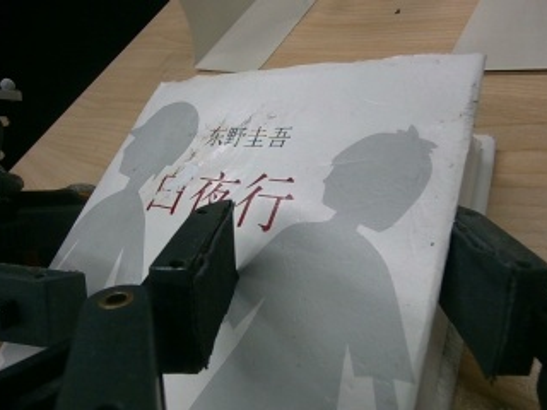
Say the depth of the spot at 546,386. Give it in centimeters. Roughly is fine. Depth: 6 centimeters.
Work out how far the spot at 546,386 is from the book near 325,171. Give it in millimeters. Around 70 millimeters.
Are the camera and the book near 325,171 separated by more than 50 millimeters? Yes
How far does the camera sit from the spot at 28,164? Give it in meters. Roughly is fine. 0.42 meters, roughly.
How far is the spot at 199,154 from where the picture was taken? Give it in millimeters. It's roughly 156 millimeters from the lens.
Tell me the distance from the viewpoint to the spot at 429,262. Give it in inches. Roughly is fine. I'd estimate 3 inches.
